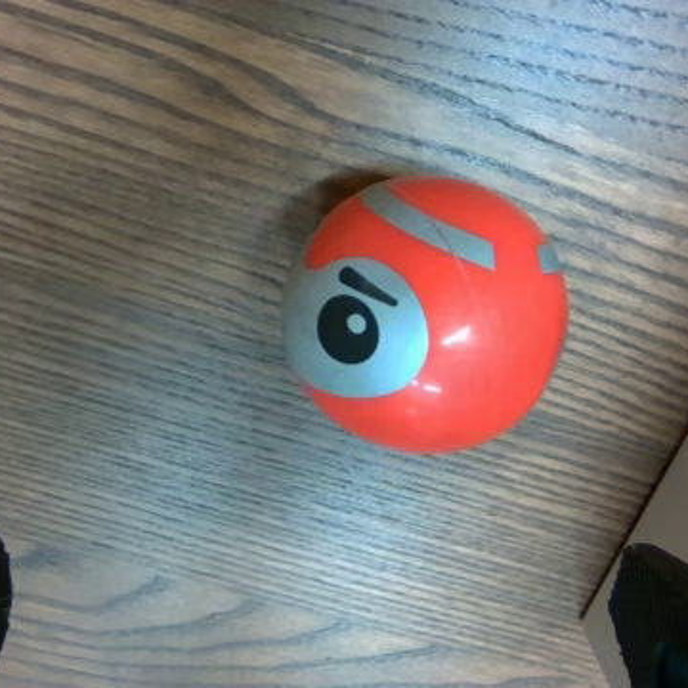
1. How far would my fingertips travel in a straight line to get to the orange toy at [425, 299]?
roughly 4.8 centimetres
